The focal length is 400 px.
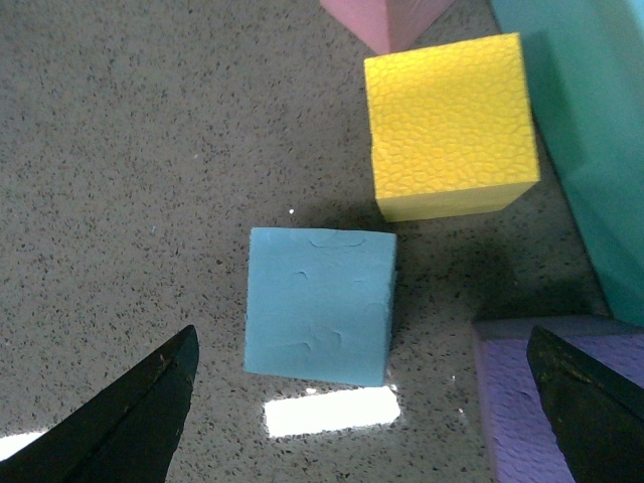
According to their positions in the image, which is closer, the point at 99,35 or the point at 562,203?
the point at 562,203

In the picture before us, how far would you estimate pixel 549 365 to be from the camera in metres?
0.090

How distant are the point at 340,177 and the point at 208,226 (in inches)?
3.07

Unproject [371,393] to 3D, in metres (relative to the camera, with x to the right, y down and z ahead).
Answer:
(0.024, 0.073, 0.197)

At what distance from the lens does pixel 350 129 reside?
0.211 m

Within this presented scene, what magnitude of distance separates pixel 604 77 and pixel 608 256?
2.85 inches

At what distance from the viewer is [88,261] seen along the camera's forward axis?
0.239 metres

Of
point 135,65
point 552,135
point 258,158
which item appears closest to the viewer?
point 552,135

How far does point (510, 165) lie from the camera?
13.1cm

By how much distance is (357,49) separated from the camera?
0.213 metres

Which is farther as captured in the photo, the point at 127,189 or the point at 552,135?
the point at 127,189

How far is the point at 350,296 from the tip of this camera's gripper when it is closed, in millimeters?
45

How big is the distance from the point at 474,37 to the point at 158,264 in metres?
0.207

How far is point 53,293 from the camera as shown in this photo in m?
0.242

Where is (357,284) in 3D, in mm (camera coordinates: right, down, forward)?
(13, 14, 145)

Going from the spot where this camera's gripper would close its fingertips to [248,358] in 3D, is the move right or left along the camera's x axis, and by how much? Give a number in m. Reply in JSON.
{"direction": "left", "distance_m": 0.036}

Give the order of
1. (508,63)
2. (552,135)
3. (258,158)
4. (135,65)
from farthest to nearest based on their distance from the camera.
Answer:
(135,65) → (258,158) → (552,135) → (508,63)

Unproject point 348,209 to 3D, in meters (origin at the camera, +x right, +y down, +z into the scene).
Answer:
(0.014, -0.019, 0.208)

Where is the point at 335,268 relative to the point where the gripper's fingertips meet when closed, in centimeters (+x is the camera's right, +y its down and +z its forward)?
(-0.3, -1.5, 4.6)

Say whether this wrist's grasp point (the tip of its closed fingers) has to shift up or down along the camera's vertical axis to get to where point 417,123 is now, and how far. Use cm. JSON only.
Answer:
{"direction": "up", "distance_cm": 6.5}

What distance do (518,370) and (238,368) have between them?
0.139 m

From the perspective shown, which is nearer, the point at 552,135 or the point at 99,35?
the point at 552,135

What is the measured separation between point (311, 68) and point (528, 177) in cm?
13.7

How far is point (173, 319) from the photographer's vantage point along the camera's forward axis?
8.82 inches

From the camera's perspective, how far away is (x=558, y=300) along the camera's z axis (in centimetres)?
18.2

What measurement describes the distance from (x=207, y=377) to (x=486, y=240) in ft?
0.528

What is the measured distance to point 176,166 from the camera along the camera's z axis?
231 mm
